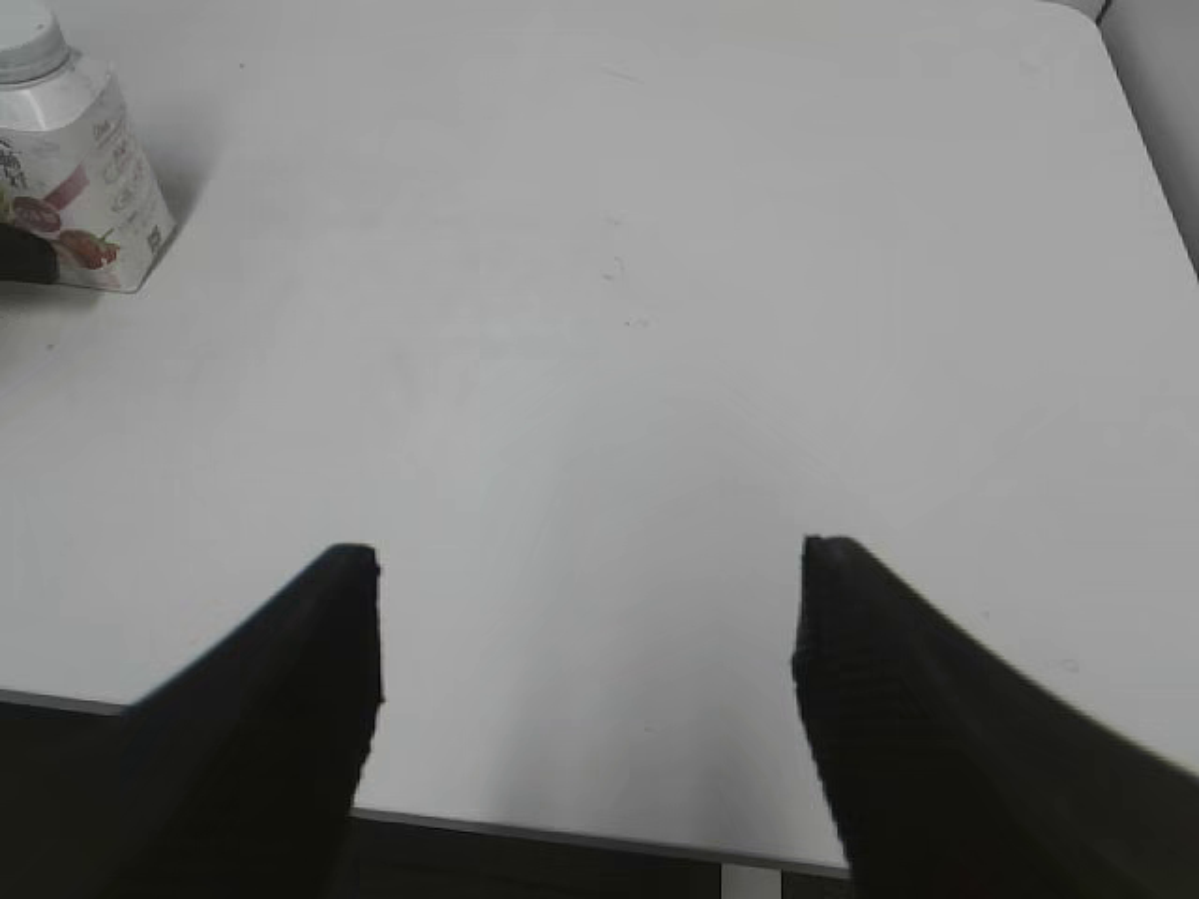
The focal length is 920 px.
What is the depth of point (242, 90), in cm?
54.1
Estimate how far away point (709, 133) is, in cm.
54.5
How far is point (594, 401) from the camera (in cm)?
42.1
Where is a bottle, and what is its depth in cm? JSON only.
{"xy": [77, 162], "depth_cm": 38.7}
